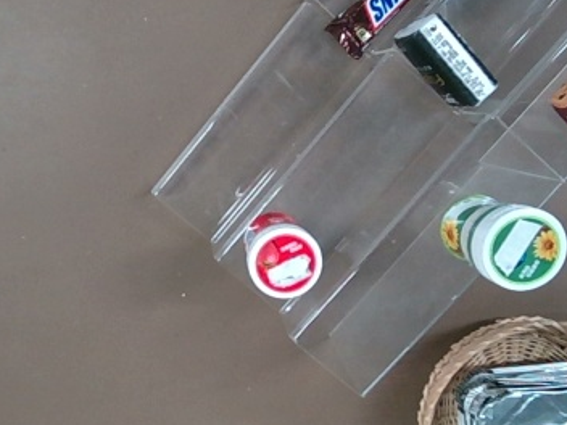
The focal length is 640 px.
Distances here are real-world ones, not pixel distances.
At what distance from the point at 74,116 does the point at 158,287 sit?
18.0 centimetres

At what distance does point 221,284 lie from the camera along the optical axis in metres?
0.62

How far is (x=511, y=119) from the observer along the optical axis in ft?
1.92

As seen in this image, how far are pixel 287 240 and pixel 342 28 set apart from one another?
7.54 inches

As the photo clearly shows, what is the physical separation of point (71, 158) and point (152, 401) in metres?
0.26

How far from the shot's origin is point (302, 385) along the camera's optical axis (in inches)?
25.32

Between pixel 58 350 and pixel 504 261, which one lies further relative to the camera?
pixel 58 350

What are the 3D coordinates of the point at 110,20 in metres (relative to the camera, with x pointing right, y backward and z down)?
(-0.155, -0.563, -0.173)

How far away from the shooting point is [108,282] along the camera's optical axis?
0.60m

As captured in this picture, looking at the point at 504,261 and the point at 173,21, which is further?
the point at 173,21

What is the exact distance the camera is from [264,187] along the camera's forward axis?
0.60 m

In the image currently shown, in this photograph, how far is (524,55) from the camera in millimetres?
594

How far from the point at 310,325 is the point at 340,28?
27.6 centimetres

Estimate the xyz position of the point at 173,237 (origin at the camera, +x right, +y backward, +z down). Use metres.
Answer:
(-0.105, -0.604, 0.024)

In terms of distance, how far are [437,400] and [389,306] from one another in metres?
0.10

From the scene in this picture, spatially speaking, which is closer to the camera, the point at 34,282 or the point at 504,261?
the point at 504,261

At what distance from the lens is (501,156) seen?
59.3 centimetres

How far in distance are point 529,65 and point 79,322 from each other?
47.3cm

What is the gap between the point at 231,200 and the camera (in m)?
0.60

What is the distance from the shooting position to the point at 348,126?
1.976 ft

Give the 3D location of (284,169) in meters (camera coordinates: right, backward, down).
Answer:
(0.000, -0.603, -0.040)
